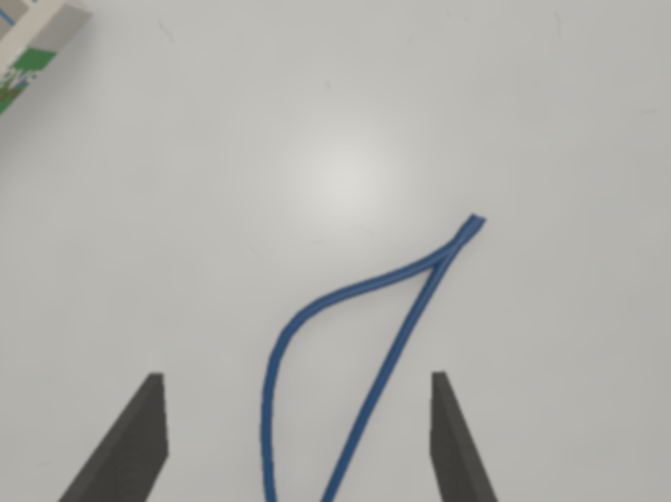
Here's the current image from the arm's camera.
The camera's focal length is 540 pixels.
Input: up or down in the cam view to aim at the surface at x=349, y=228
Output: up
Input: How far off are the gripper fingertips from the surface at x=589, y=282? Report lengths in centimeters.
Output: approximately 19.2 cm
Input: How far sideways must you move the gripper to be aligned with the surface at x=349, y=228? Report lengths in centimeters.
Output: 1.5 cm right
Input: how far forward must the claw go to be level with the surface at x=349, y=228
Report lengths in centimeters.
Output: approximately 13.7 cm
